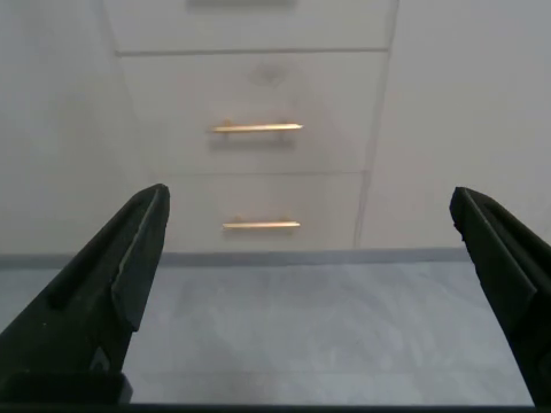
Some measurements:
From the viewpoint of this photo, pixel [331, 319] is 34.3 inches away.
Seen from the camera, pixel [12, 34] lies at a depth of 22.0 inches.
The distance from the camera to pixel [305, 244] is 36.9 inches.
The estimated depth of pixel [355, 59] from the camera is 23.7 inches.
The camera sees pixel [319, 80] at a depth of 24.7 inches.
